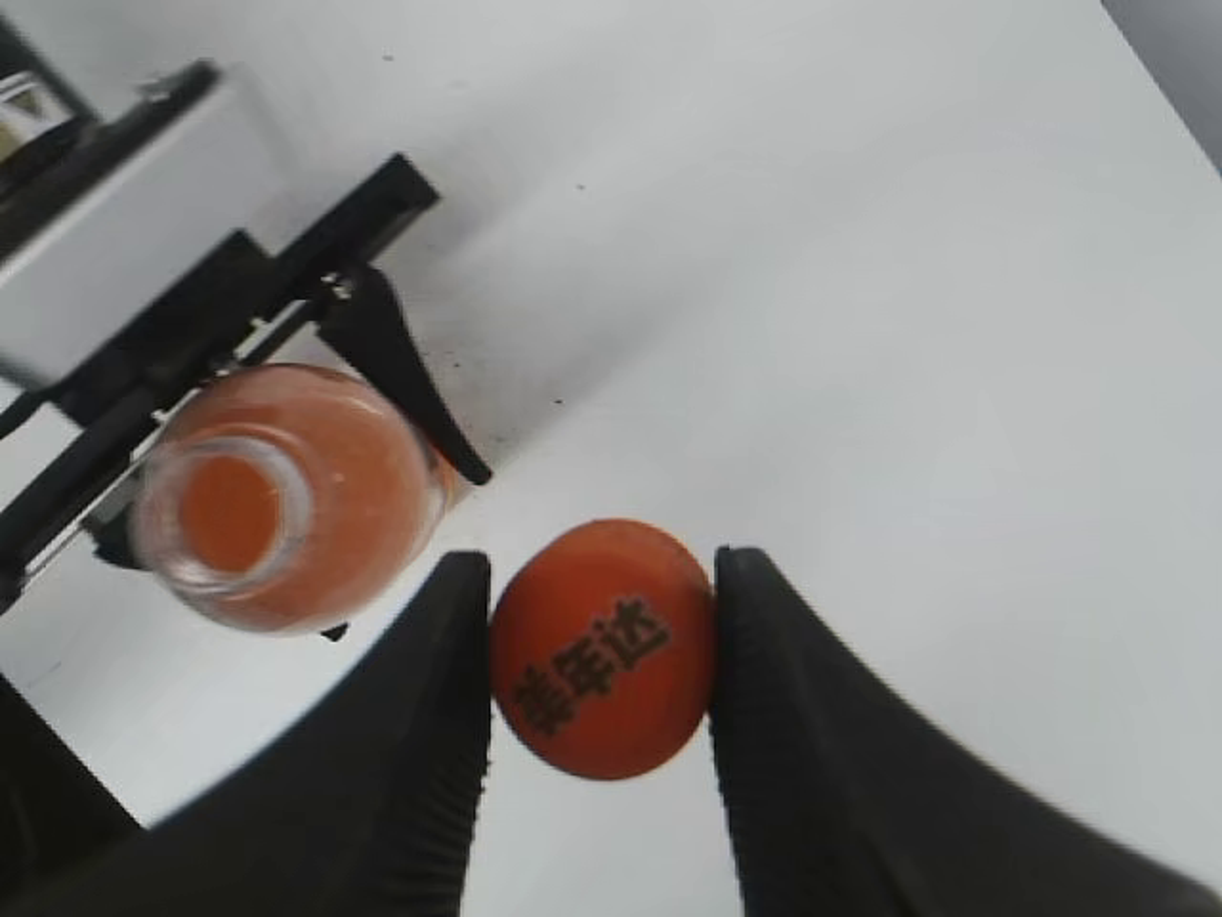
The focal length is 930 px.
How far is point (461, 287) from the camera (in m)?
0.391
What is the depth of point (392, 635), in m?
0.094
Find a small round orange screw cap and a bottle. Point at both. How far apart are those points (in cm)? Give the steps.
Small round orange screw cap: pixel (604, 639), depth ≈ 10.6 cm
Bottle: pixel (291, 488), depth ≈ 16.5 cm
Difference across the image ≈ 5.7 cm
Depth difference = 16.5 - 10.6 = 5.9 cm
Distance = sqrt(difference across the image^2 + depth difference^2) = sqrt(5.7^2 + 5.9^2) = 8.2 cm
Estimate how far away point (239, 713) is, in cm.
37.1
